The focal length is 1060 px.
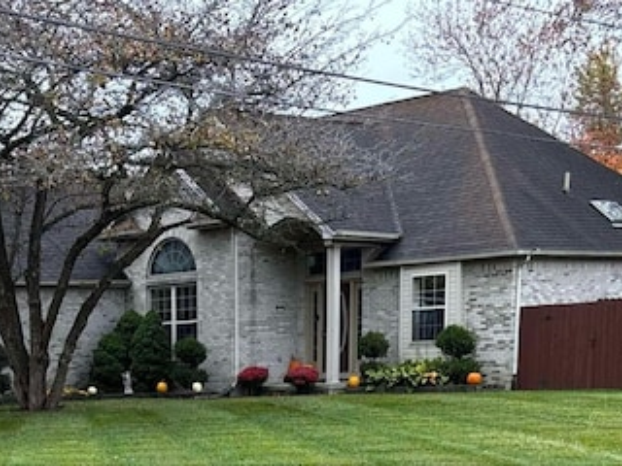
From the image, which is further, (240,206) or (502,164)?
(502,164)

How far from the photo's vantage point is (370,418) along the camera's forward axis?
11162mm

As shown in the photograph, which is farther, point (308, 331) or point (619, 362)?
point (308, 331)

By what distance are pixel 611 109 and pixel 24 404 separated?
18.7 meters

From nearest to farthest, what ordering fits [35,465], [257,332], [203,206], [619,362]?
[35,465] < [203,206] < [619,362] < [257,332]

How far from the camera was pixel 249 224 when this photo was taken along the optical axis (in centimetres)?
1454

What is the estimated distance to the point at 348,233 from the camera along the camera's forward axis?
1687 centimetres

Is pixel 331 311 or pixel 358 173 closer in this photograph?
pixel 358 173

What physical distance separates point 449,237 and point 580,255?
6.48 feet

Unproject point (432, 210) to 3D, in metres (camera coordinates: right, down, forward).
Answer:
(2.02, -0.37, 17.87)

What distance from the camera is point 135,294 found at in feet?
67.2

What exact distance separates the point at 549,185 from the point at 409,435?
9578mm

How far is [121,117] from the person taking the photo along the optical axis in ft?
37.8

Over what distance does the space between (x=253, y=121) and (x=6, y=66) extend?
2.79 metres

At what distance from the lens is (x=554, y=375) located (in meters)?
16.2

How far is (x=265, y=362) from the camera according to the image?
726 inches

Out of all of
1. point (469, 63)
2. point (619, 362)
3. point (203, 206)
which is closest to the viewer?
point (203, 206)

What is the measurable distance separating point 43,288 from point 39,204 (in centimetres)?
625

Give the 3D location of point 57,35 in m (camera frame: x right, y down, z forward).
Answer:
(-2.74, -2.14, 11.27)

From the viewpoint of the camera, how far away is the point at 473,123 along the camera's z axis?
19369mm

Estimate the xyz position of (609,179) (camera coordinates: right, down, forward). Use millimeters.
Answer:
(5318, -956, 19403)

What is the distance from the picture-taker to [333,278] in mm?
17034

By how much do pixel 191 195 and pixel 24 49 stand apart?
132 inches
